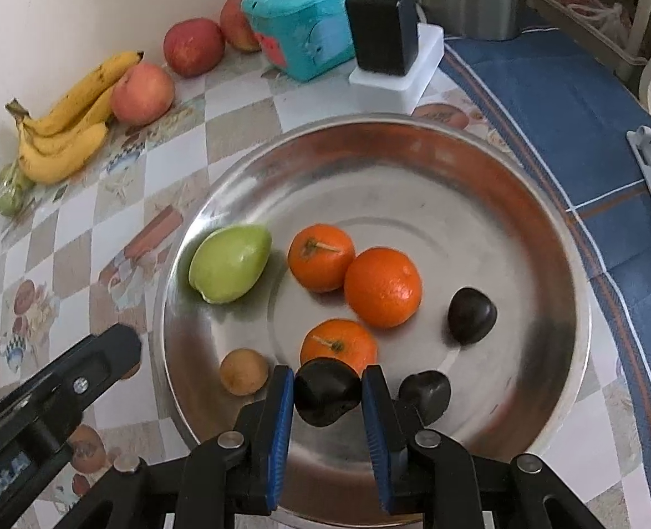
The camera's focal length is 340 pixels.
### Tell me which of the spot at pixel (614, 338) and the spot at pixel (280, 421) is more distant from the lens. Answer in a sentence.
Of the spot at pixel (614, 338) and the spot at pixel (280, 421), the more remote from the camera is the spot at pixel (614, 338).

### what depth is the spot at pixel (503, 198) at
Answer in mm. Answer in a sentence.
From where the picture was taken, the spot at pixel (503, 198) is about 178 millimeters away.

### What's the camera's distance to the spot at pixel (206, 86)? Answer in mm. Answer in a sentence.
Looking through the camera, the spot at pixel (206, 86) is about 322 millimeters away.

